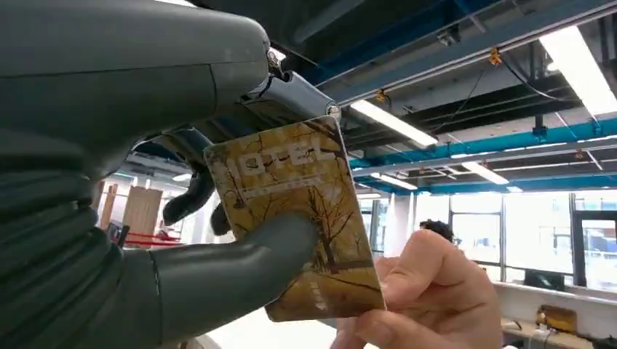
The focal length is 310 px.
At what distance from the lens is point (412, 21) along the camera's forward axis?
2478 millimetres

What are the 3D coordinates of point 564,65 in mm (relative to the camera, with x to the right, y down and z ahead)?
(1741, -772, 2137)

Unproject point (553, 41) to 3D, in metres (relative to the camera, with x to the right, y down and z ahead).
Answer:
(1.536, -0.866, 1.971)

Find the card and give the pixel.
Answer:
(340, 234)

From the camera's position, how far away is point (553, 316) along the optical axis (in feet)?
6.88

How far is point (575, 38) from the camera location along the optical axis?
1.95 metres

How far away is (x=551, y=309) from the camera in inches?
84.06

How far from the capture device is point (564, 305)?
6.928 feet

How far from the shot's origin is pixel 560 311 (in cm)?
210.0

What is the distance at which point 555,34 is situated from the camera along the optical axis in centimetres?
193.4

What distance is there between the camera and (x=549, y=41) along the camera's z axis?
6.477 ft

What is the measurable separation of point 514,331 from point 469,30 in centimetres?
223.4
